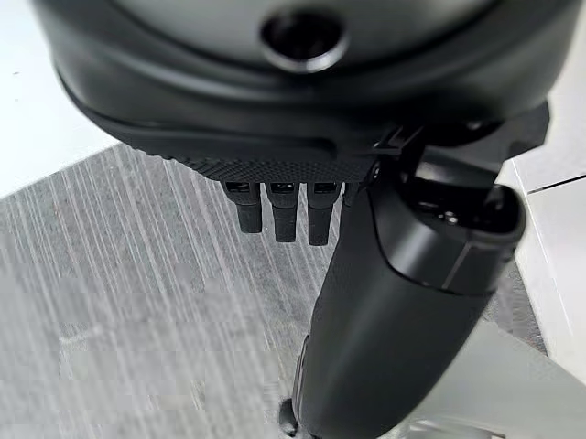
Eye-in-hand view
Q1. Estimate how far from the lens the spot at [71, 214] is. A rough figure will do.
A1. 65cm

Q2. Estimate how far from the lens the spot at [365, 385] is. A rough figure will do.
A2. 8cm

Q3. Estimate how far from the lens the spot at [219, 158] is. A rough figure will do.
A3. 7cm

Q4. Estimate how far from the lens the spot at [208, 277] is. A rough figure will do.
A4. 62cm

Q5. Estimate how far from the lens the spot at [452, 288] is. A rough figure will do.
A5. 6cm

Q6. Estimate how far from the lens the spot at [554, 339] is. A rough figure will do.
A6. 46cm

